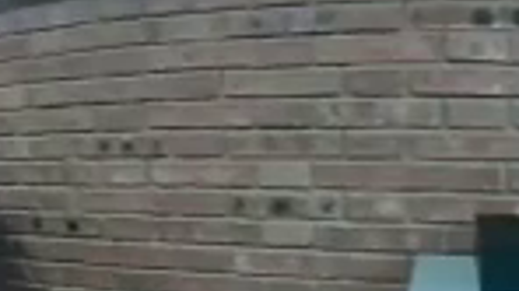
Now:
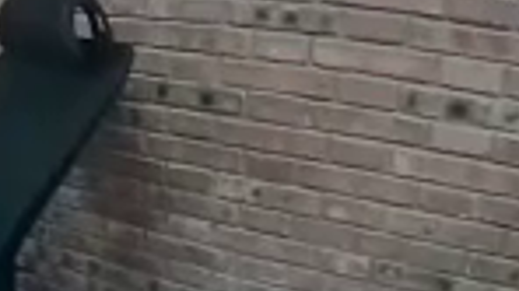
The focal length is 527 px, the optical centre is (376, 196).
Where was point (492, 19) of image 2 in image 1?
[293, 121]
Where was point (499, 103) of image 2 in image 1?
[314, 195]
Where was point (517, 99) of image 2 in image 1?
[328, 189]
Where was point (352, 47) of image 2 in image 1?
[181, 165]
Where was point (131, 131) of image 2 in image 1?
[18, 261]
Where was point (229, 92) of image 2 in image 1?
[90, 218]
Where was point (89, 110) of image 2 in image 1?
out of view
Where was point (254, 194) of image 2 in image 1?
out of view
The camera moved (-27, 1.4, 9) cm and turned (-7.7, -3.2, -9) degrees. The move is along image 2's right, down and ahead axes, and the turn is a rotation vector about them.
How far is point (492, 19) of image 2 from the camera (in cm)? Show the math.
Same point in image 1: (293, 121)
Lens distortion: too large to triangulate
Depth by eye ≈ 87.5 cm
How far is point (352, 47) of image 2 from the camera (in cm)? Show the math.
Same point in image 1: (181, 165)
Lens distortion: too large to triangulate
Depth by eye ≈ 94.4 cm
